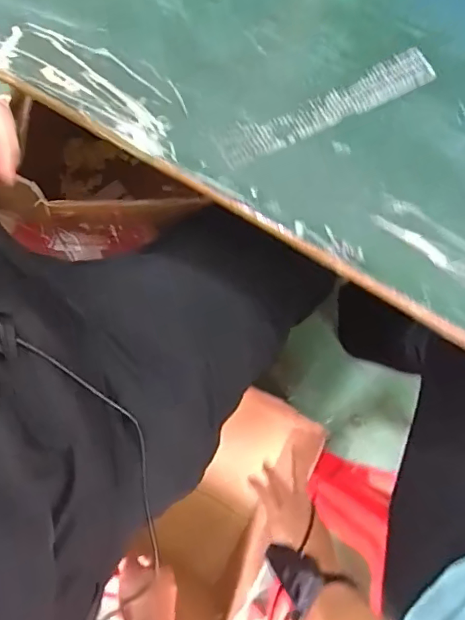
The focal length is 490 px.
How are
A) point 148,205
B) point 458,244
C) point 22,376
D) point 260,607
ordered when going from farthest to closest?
1. point 260,607
2. point 148,205
3. point 458,244
4. point 22,376

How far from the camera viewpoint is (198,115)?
38.2 centimetres

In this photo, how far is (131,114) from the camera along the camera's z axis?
1.219 feet

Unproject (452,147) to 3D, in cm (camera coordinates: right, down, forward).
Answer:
(18.2, -13.6, 40.5)

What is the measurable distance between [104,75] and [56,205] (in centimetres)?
20.8

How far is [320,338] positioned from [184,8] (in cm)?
79.6

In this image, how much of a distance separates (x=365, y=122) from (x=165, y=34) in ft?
0.635

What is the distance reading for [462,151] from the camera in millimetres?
406

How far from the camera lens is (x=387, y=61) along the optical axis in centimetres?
40.9

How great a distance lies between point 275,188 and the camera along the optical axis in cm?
37.8

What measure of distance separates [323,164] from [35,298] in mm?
266

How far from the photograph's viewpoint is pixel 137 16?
0.397m

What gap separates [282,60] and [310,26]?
0.046 meters

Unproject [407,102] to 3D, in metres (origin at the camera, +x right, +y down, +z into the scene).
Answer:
(0.148, -0.177, 0.405)

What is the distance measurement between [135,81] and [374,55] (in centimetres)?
21.0

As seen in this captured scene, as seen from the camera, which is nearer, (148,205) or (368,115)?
(368,115)

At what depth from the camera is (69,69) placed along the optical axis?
14.73 inches

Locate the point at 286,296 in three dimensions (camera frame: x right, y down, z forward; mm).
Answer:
(66, -20, 617)

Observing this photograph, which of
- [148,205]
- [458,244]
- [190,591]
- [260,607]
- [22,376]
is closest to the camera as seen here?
[22,376]

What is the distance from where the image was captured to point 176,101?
0.375 m

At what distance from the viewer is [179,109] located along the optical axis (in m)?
0.377

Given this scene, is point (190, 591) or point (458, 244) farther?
point (190, 591)
